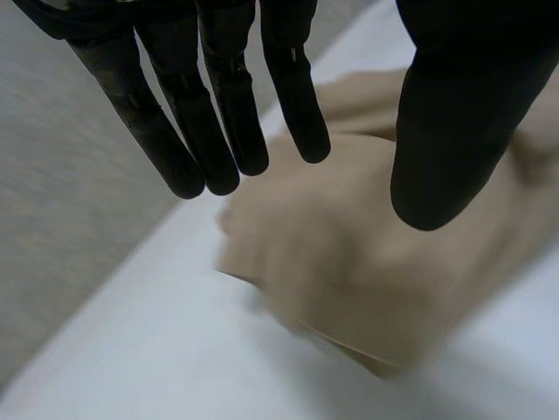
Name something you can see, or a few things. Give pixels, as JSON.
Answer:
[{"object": "garment", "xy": [349, 271]}]

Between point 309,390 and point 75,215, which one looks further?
point 75,215

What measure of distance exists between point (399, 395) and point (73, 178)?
2.045 feet

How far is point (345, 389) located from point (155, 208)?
21.77 inches

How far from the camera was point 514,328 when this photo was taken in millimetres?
234

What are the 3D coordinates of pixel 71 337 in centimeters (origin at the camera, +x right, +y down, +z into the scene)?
(-36.5, 21.7, 59.3)

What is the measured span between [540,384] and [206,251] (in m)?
0.430

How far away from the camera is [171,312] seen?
47.5 centimetres

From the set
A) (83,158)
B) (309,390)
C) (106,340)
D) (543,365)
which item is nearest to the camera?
(543,365)

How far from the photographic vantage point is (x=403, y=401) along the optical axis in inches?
9.65

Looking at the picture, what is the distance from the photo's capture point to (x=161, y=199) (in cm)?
71.0

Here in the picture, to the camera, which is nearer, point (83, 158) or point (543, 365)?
point (543, 365)

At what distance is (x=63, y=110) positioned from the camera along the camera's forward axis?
1.946 ft

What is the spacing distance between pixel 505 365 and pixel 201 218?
505mm

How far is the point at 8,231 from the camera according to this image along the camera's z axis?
1.898ft

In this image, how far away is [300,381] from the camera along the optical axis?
299mm

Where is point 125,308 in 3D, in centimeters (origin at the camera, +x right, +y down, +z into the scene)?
(-25.1, 15.5, 55.3)

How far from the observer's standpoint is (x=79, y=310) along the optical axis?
0.648m
